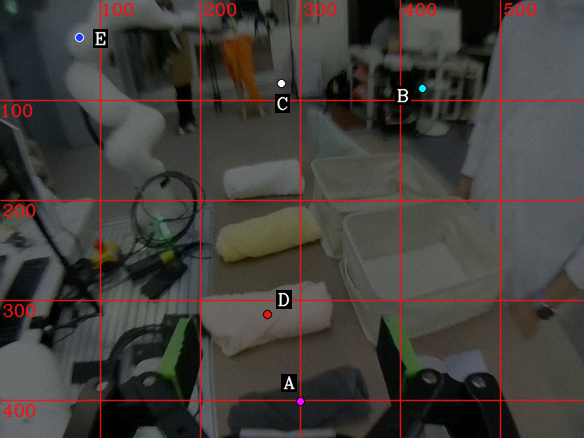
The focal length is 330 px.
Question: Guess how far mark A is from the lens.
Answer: 42 centimetres.

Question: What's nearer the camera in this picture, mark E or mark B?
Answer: Mark E.

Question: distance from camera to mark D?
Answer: 55 centimetres.

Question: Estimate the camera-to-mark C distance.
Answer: 416 centimetres.

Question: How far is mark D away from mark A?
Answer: 17 centimetres.

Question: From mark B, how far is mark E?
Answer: 312 centimetres.

